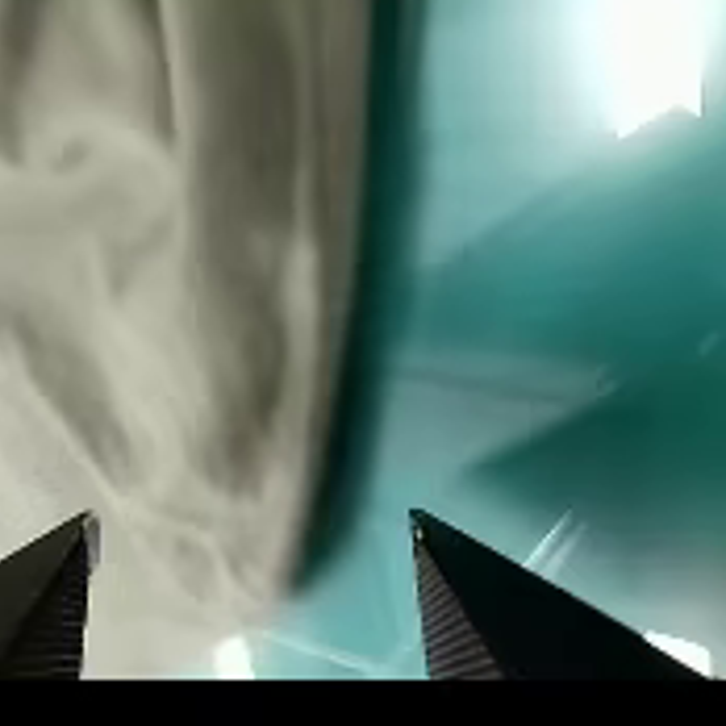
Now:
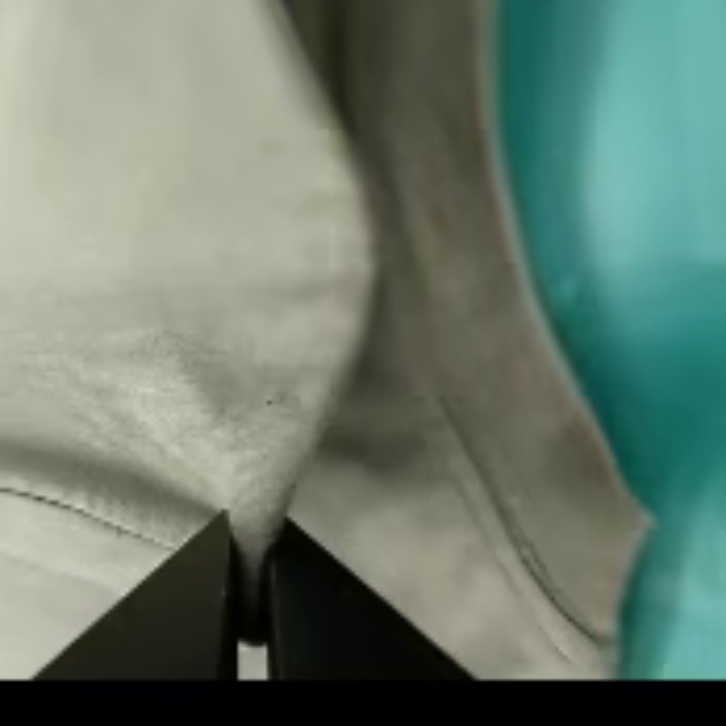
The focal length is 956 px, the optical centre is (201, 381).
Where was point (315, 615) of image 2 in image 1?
on the gripper
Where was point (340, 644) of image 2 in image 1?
on the gripper
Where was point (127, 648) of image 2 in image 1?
on the gripper
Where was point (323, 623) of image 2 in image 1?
on the gripper
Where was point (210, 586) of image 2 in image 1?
on the gripper
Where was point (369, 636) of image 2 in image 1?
on the gripper
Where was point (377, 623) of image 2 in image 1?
on the gripper
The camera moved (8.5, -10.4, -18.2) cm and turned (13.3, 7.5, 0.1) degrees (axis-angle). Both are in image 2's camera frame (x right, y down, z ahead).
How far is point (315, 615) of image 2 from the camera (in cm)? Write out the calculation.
Same point in image 1: it moves with the camera, so can't triangulate
Depth ~ 14.4 cm
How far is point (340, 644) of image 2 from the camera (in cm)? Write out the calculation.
Same point in image 1: it moves with the camera, so can't triangulate
Depth ~ 13.4 cm
